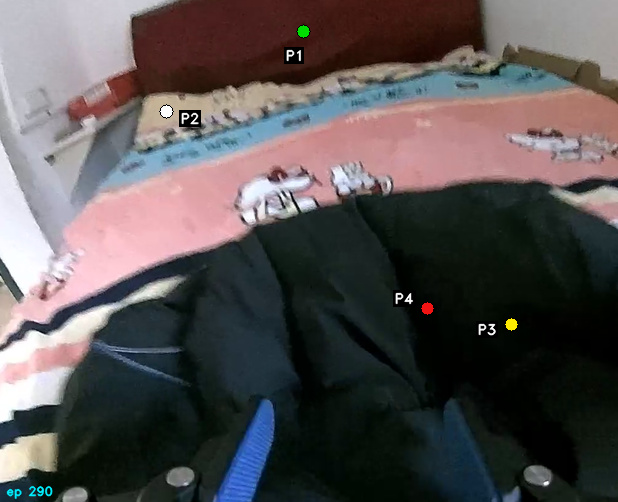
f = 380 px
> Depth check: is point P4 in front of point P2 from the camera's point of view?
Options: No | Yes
Yes
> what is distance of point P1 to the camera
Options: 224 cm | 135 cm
135 cm
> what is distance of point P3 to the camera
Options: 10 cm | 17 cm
17 cm
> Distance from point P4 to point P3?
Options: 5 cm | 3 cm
5 cm
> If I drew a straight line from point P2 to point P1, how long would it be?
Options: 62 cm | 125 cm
62 cm
